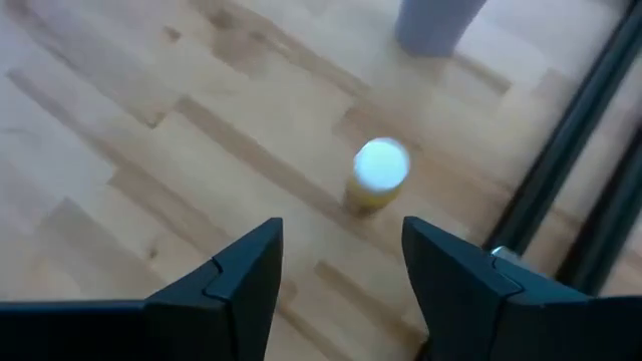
Q: After a top-bottom mirror of this image, would the purple-grey bottle at pixel column 433, row 20 sit in the left or right half?
A: Right
Q: If a robot cleared objects in order of distance from the camera, farthest first, would the purple-grey bottle at pixel column 433, row 20 be cleared before the yellow white-capped paint bottle at pixel column 382, row 159?
A: Yes
Q: Does the yellow white-capped paint bottle at pixel column 382, row 159 fail to be farther from the camera than the purple-grey bottle at pixel column 433, row 20?
A: Yes
